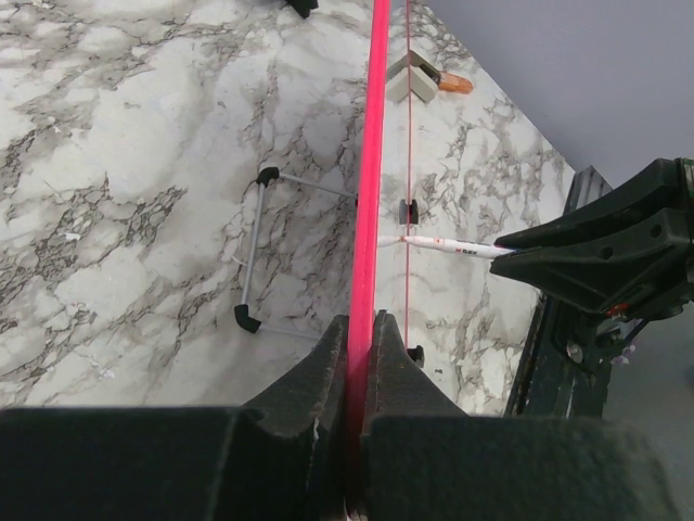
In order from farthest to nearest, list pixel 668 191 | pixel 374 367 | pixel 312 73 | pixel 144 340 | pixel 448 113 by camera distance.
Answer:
pixel 448 113
pixel 312 73
pixel 144 340
pixel 668 191
pixel 374 367

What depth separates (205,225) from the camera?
1.280ft

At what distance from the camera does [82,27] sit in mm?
404

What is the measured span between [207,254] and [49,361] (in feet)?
0.417

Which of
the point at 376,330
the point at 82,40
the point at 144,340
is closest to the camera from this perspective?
the point at 376,330

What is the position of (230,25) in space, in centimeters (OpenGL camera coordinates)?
(-11.9, 24.1, -49.3)

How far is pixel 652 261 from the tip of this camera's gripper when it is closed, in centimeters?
19.9

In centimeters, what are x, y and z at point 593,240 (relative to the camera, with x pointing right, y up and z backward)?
(16.3, 1.3, -29.8)

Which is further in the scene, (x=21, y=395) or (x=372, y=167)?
(x=21, y=395)

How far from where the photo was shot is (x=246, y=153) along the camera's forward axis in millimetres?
440

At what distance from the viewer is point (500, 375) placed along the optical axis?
49.9cm

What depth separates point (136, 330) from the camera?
33.3 centimetres

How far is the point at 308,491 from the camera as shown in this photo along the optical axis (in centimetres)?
5.4

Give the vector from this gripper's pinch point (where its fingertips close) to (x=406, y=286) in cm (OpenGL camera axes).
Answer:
(5.6, -0.6, -32.7)

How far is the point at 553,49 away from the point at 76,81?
65.9 centimetres

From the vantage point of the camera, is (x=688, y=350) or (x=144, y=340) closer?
(x=144, y=340)

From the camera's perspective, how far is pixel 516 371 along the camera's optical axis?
0.515 metres

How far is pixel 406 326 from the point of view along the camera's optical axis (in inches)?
17.88

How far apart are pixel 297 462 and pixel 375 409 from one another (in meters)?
0.032

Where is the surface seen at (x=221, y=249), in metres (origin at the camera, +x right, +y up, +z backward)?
(-0.100, 0.009, -0.390)

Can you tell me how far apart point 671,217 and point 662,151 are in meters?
0.618

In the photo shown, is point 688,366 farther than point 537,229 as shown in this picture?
Yes

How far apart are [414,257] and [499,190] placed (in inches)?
8.59

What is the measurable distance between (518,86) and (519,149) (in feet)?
0.449

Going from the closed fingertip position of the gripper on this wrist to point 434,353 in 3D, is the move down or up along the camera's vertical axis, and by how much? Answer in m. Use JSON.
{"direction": "down", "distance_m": 0.072}

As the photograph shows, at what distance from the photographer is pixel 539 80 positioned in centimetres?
75.4

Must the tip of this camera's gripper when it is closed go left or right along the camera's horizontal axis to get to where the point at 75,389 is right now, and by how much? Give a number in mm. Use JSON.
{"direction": "left", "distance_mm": 173}
